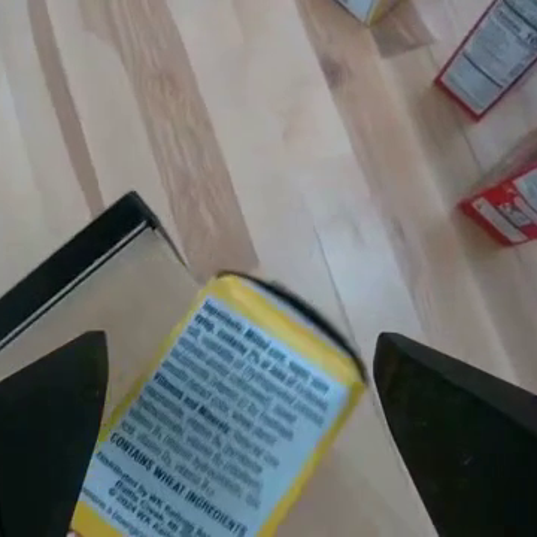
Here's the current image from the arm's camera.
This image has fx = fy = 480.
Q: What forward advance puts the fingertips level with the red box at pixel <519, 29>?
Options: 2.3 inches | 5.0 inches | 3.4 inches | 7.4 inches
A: 7.4 inches
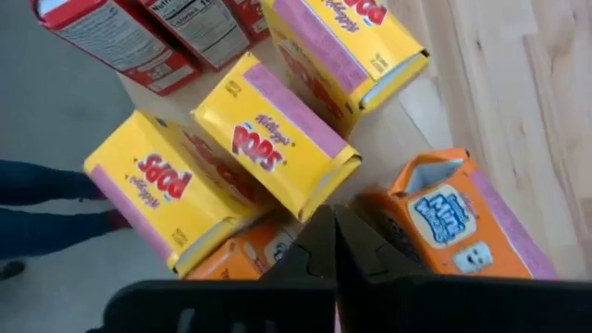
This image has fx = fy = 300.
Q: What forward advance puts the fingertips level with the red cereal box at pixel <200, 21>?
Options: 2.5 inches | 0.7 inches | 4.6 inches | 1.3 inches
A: 4.6 inches
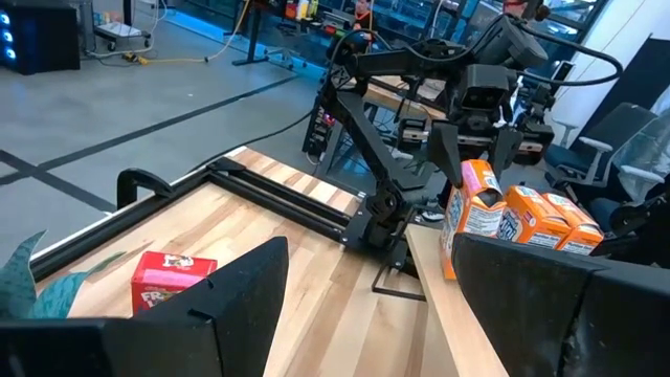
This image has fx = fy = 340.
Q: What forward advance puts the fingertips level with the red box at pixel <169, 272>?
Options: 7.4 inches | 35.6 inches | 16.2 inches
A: 7.4 inches
